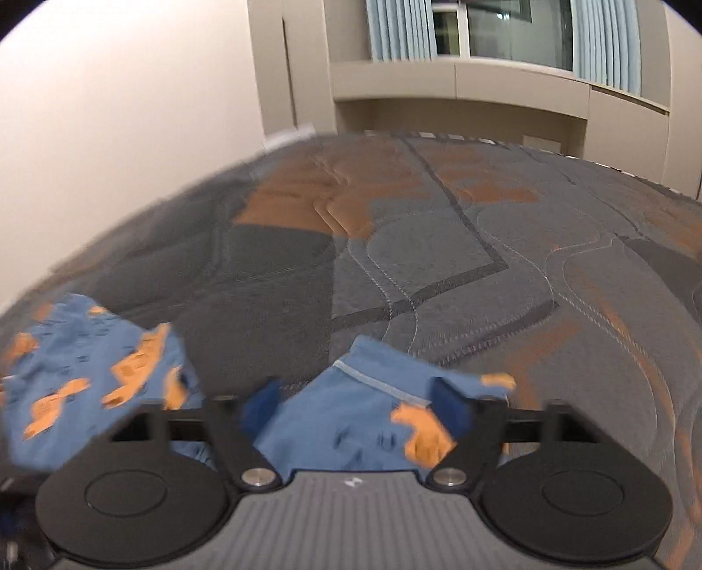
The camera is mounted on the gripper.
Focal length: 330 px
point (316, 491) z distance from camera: 2.1 inches
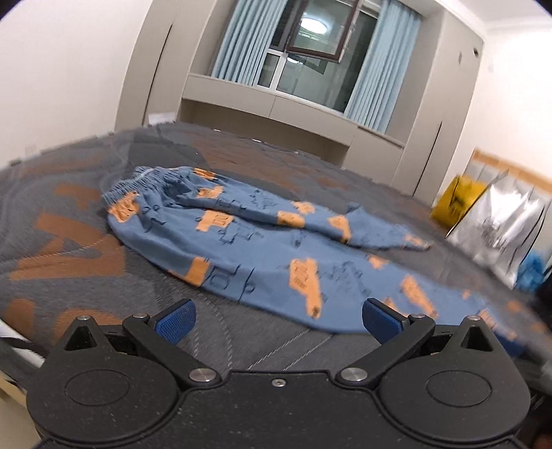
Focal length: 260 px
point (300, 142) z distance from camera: 80.4 inches
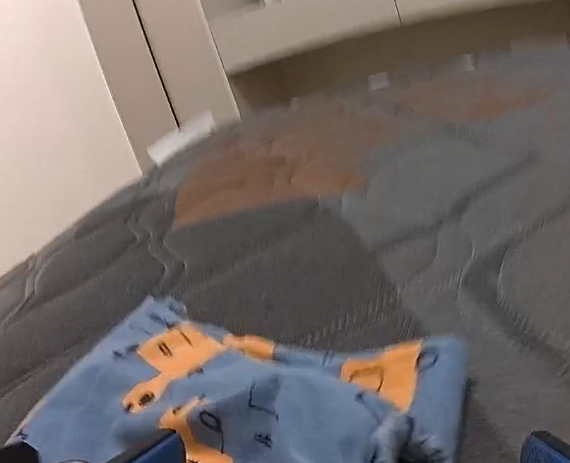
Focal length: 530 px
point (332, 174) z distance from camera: 23.4 inches
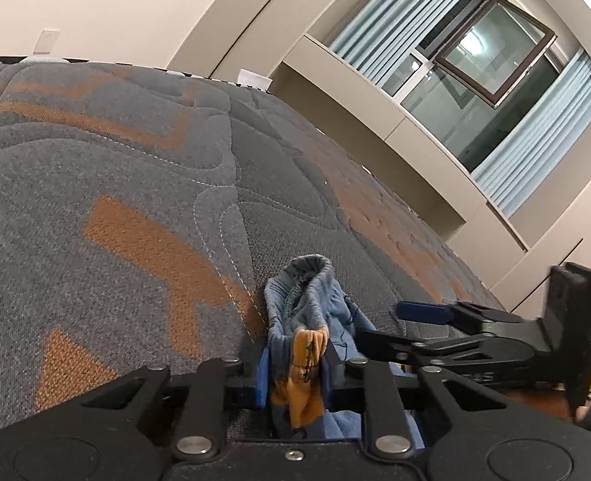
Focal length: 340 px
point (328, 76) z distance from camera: 62.9 inches
